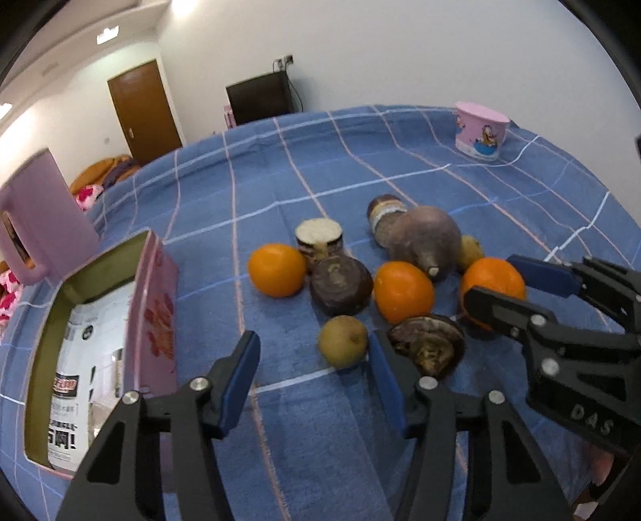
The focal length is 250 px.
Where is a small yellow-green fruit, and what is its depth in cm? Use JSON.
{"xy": [343, 341], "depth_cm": 11.2}
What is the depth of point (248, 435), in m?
0.103
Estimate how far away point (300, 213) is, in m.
0.235
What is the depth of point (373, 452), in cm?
8.9
